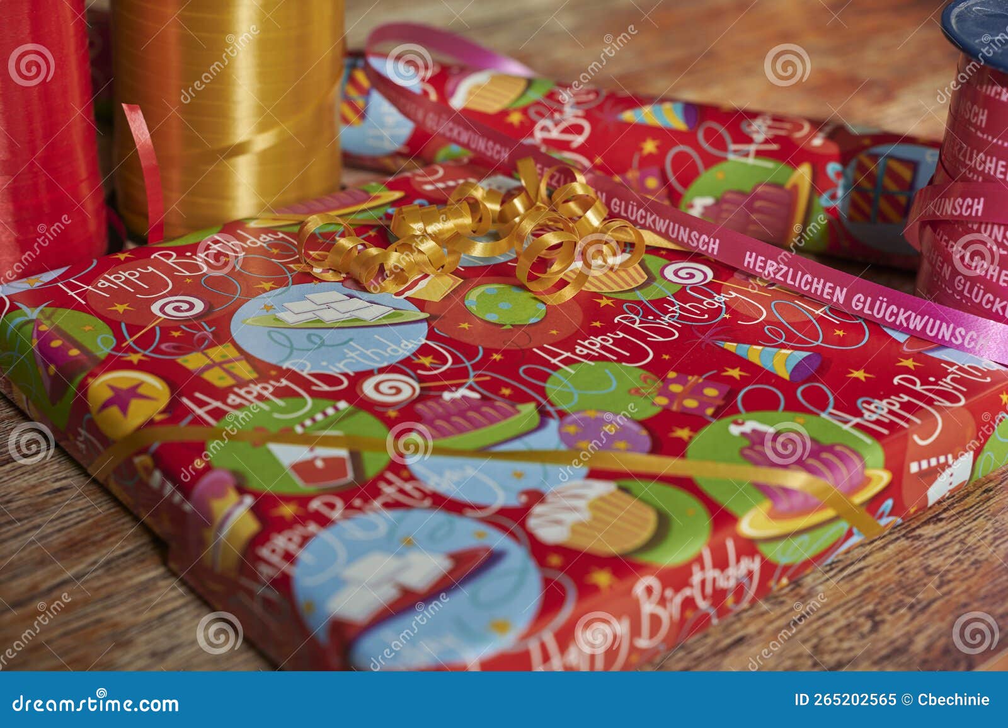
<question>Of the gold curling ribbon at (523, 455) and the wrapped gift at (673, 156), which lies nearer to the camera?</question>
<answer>gold curling ribbon</answer>
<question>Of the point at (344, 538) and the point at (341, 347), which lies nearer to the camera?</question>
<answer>point at (344, 538)</answer>
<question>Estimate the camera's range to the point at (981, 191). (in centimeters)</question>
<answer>53.1</answer>
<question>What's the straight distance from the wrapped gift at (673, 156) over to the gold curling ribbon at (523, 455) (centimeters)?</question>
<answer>21.2</answer>
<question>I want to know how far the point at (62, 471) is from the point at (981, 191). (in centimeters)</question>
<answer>28.9</answer>
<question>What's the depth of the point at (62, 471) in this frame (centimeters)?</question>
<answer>50.3</answer>
